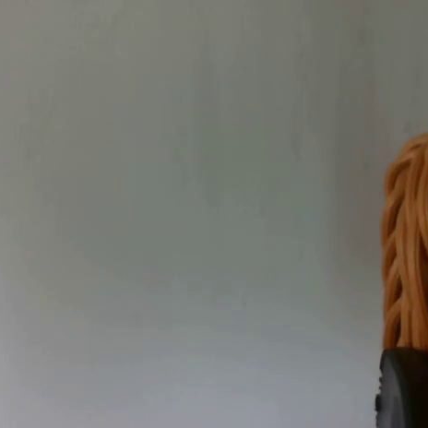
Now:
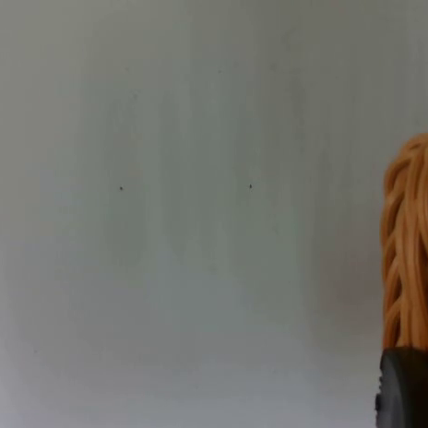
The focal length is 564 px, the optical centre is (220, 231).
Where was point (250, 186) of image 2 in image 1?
[241, 304]
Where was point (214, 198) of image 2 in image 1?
[209, 318]
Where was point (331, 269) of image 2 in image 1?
[317, 367]
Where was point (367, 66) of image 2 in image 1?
[345, 193]
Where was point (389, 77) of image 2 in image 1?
[367, 199]
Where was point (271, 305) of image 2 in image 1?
[263, 401]
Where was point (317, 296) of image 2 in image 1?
[305, 390]
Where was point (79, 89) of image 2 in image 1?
[95, 247]
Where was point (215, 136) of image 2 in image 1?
[209, 268]
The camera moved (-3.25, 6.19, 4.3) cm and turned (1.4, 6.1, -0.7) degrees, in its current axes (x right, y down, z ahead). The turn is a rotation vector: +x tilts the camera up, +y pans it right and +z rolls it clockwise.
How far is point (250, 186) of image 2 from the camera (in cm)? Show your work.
Same point in image 1: (241, 304)
Lens distortion: small
With the camera's turn undone = (241, 304) rotated by (-1.4, -6.1, 0.7) degrees = (180, 318)
Parallax in y = 318 - 186 = 132 px
Pixels from centre = 318 - 231 = 87 px
Depth = (focal length · move down - pixels from centre · move ahead) / parallax = (564 · 6.19 - 87 · 4.3) / 132 = (3491.16 - 374.1) / 132 = 3117.06 / 132 = 23.6 cm
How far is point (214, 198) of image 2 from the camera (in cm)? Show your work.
Same point in image 1: (209, 318)
Lens distortion: small
With the camera's turn undone = (209, 318) rotated by (-1.4, -6.1, 0.7) degrees = (147, 332)
Parallax in y = 332 - 198 = 134 px
Pixels from centre = 332 - 231 = 101 px
Depth = (focal length · move down - pixels from centre · move ahead) / parallax = (564 · 6.19 - 101 · 4.3) / 134 = (3491.16 - 434.3) / 134 = 3056.86 / 134 = 22.8 cm
